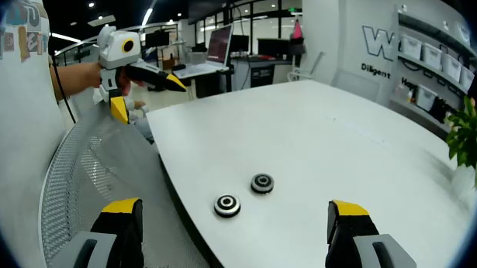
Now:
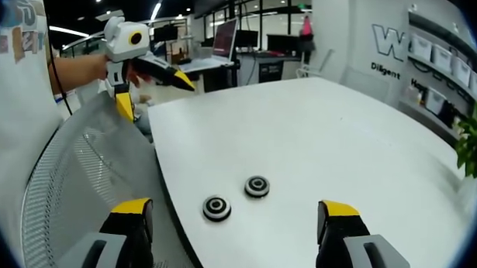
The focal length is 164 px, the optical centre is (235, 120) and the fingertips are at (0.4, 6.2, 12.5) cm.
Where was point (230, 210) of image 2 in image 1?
[240, 206]
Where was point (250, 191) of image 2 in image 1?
[256, 188]
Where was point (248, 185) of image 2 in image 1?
[254, 182]
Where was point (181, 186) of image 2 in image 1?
[189, 185]
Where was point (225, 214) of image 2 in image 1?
[235, 211]
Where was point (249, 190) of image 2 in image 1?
[255, 186]
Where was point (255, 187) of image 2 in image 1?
[261, 184]
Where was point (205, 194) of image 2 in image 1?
[215, 192]
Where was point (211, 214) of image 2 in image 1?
[222, 210]
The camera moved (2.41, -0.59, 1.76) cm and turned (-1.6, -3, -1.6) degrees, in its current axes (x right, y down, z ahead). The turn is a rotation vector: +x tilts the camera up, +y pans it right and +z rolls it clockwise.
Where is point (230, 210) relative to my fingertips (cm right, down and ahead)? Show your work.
Match in image 1: (240, 206)
Lens distortion: large, but it has little effect on this depth
With the camera's turn undone = (240, 206) rotated by (1.6, 3, 1.6) degrees = (246, 201)
Disparity in x = 246 - 230 = 16 px
Pixels from centre = 246 - 235 = 11 px
Depth = (focal length × move right - pixels from centre × move ahead) / disparity = (164 × 2.41 - 11 × 1.76) / 16 = (395.24 - 19.36) / 16 = 375.88 / 16 = 23.5 cm
Right of the camera ≈ -0.7 cm
Down from the camera ≈ 14.3 cm
Offset = (right, down, depth) - fingertips = (-0.7, 14.3, 23.5) - (0.4, 6.2, 12.5) = (-1.1, 8.1, 11.0) cm
Between the fingers? no
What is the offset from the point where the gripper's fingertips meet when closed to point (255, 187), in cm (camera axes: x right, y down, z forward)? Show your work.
Match in image 1: (261, 184)
Lens distortion: small
With the camera's turn undone = (261, 184) rotated by (1.6, 3, 1.6) degrees = (268, 180)
Disparity in x = 268 - 255 = 13 px
Pixels from centre = 268 - 235 = 33 px
Depth = (focal length × move right - pixels from centre × move ahead) / disparity = (164 × 2.41 - 33 × 1.76) / 13 = (395.24 - 58.08) / 13 = 337.16 / 13 = 25.9 cm
Right of the camera ≈ 3.4 cm
Down from the camera ≈ 11.3 cm
Offset = (right, down, depth) - fingertips = (3.4, 11.3, 25.9) - (0.4, 6.2, 12.5) = (3.0, 5.1, 13.4) cm
Between the fingers? no
